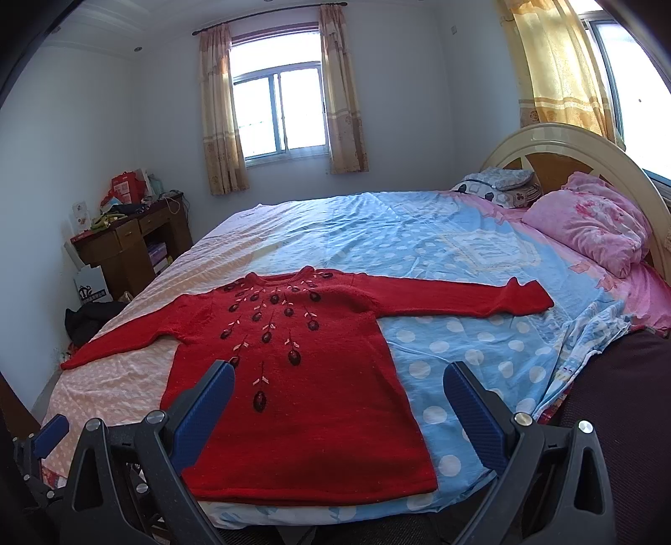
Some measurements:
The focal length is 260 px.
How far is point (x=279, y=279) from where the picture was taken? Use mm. 612
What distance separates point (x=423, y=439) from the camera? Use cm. 26.1
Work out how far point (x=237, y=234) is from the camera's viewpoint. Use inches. 39.7
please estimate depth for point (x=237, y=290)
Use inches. 22.7
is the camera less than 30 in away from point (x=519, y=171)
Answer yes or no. no
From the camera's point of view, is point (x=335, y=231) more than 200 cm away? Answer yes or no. no
